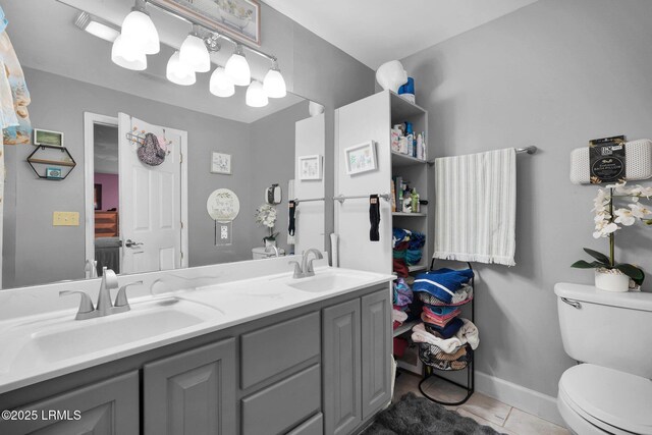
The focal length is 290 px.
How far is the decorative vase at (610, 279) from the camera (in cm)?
152.1
